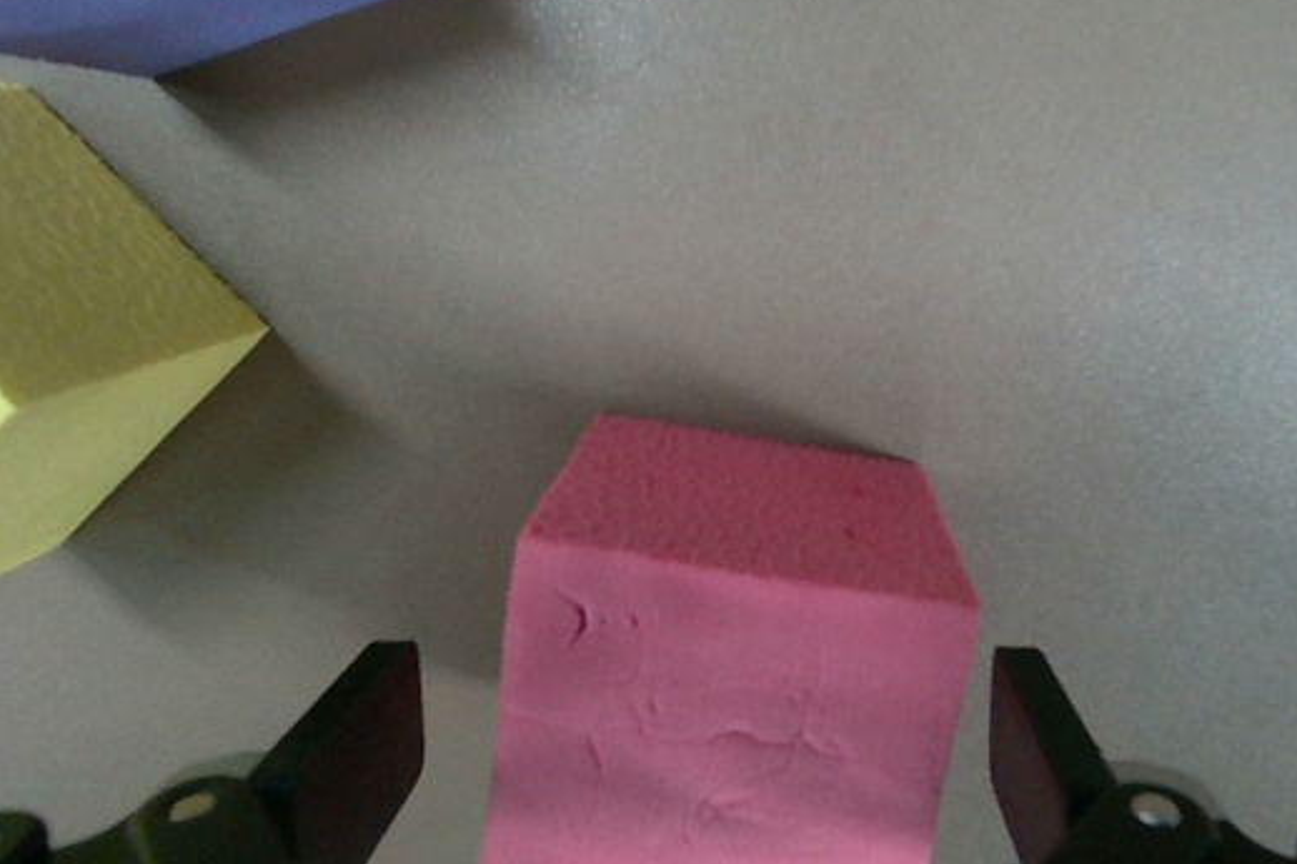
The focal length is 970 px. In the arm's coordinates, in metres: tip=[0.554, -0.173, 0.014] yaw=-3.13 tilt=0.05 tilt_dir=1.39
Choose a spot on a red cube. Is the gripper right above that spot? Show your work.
Red cube: pixel (724, 714)
Going straight down, the gripper lands at: (705, 700)
Gap right in the picture: about 0.006 m
Gap up in the picture: about 0.021 m
Picture right, in the arm's axes = (cos(yaw), sin(yaw)) = (cos(-3.13), sin(-3.13)) = (-1.000, -0.012)
Picture up, in the arm's axes = (-sin(yaw), cos(yaw)) = (0.012, -1.000)
Move = gap right * picture right + gap up * picture up = 0.006 * (-1.000, -0.012) + 0.021 * (0.012, -1.000) = (-0.006, -0.021) m
Goal = tip + move = (0.554, -0.173) + (-0.006, -0.021) = (0.548, -0.194) m
Length of the move = sqrt((-0.006)^2 + (-0.021)^2) = 0.022 m
Lined up (within 0.02 m)? 0.022 >= 0.02, so no
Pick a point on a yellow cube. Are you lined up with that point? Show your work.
Yellow cube: pixel (73, 339)
Going straight down, the gripper lands at: (705, 700)
Gap right in the picture: about -0.084 m
Gap up in the picture: about 0.067 m
Picture right, in the arm's axes = (cos(yaw), sin(yaw)) = (cos(-3.13), sin(-3.13)) = (-1.000, -0.012)
Picture up, in the arm's axes = (-sin(yaw), cos(yaw)) = (0.012, -1.000)
Move = gap right * picture right + gap up * picture up = -0.084 * (-1.000, -0.012) + 0.067 * (0.012, -1.000) = (0.085, -0.066) m
Goal = tip + move = (0.554, -0.173) + (0.085, -0.066) = (0.639, -0.239) m
Length of the move = sqrt(0.085^2 + (-0.066)^2) = 0.108 m
Lined up (within 0.02 m)? 0.108 >= 0.02, so no
